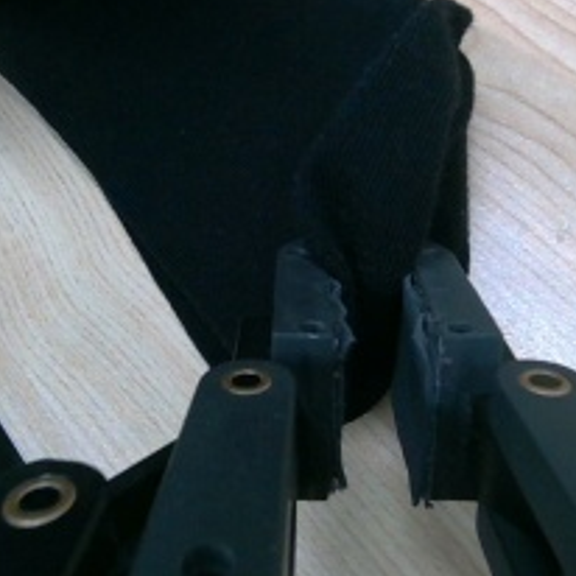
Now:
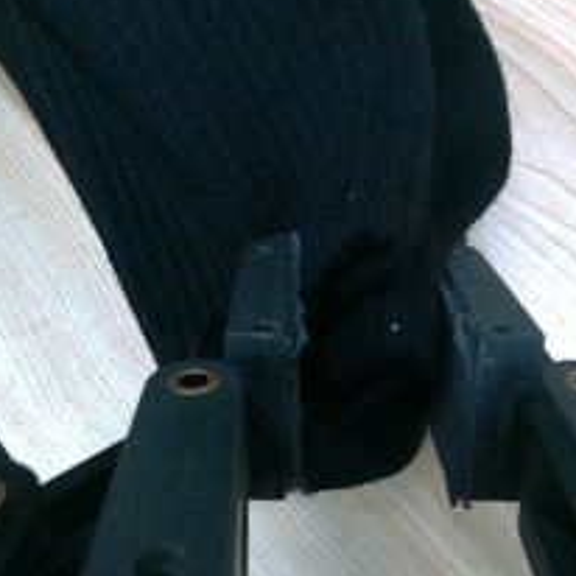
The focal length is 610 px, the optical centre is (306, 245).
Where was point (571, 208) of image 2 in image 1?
[532, 121]
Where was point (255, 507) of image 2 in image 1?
hidden
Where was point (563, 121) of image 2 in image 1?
[523, 46]
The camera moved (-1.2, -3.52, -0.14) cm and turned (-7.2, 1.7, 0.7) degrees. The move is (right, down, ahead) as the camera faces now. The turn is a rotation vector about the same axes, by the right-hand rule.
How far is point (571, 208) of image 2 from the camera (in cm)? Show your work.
In image 1: (532, 121)
Lens distortion: small
Without the rotation = (532, 121) rotated by (7.2, -1.7, -0.7) degrees = (517, 38)
Shift in y = 38 - 208 = -170 px
Pixels from centre = 38 - 245 = -207 px
Depth = (focal length × move down - pixels from centre × move ahead) / shift = (610 × (-3.52) - (-207) × (-0.14)) / (-170) = (-2147.2 - 28.98) / (-170) = -2176.18 / (-170) = 12.8 cm
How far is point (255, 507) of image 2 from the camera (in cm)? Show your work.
In image 1: hidden, so can't triangulate
Estimated depth ≈ 12.5 cm
